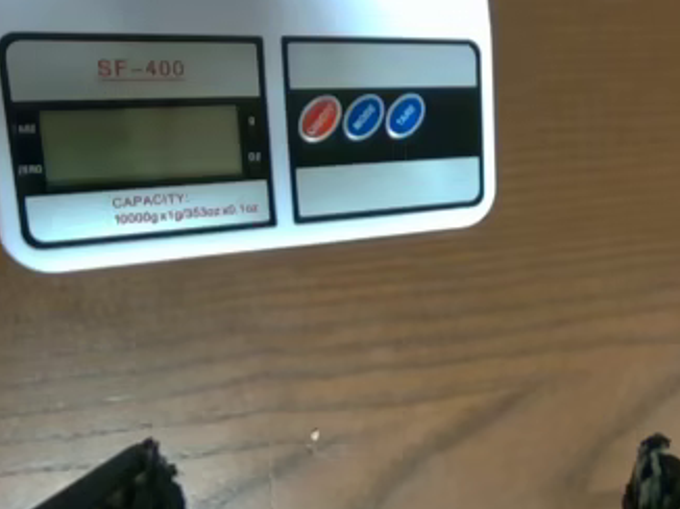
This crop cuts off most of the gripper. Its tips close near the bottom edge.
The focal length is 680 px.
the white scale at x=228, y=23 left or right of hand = Left.
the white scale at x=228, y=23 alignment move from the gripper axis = Left 2.0 inches and up 1.8 inches.
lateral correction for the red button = Left 1.0 inches.
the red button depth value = 8.2 inches.
